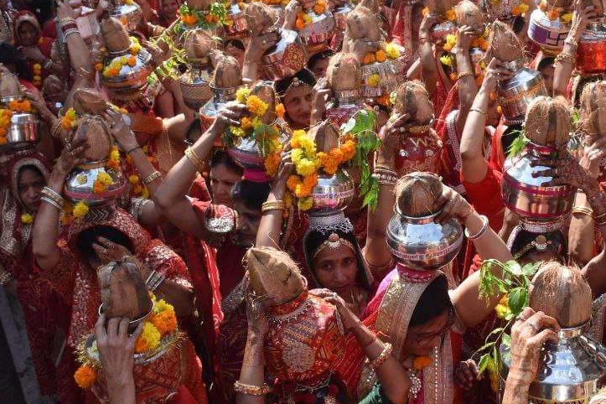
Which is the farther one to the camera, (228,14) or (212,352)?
(228,14)

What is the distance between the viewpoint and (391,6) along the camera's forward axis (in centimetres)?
839

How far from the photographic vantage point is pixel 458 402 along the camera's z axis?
3414 millimetres

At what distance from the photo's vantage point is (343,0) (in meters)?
7.53

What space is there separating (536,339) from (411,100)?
196cm

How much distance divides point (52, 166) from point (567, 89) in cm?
333

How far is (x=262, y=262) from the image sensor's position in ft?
9.90

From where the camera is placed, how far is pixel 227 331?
413cm

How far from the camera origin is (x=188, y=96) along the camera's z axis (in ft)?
20.8

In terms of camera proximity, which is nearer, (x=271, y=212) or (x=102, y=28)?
(x=271, y=212)

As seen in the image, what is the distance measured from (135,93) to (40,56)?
218 cm

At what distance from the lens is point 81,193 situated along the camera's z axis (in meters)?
4.37

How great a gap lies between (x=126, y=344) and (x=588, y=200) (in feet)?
6.63

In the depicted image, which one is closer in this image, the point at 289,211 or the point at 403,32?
the point at 289,211

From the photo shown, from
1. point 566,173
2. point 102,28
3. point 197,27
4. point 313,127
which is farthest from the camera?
point 197,27

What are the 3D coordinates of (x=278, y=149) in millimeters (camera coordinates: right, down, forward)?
(-123, -272, 4316)

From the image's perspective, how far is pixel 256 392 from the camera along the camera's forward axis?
305cm

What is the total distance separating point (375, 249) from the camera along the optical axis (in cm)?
423

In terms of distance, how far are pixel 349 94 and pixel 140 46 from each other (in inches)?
89.1

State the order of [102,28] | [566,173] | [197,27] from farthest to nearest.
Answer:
[197,27], [102,28], [566,173]

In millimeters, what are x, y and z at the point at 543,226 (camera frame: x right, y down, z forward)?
(1088, 114, 3695)

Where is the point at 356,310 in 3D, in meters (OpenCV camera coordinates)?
(0.25, 0.50, 3.91)

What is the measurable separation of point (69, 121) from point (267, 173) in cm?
114
